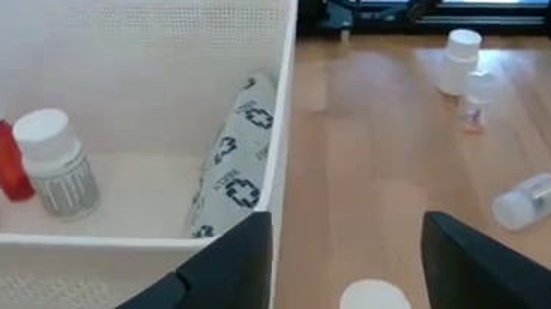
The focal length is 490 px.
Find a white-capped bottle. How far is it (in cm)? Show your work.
Location: (51, 147)
Endpoints: (34, 111), (77, 218)
Size in the image = sqrt((77 - 34)**2 + (218 - 111)**2) = 115 px
True size ~ 9.9 cm
Depth = focal length * true size / size in the image = 490 * 9.9 / 115 = 42.2 cm
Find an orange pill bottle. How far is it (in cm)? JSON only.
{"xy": [376, 306], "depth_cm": 31.7}
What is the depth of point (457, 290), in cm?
8.4
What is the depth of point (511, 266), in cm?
7.6
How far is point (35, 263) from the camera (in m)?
0.17
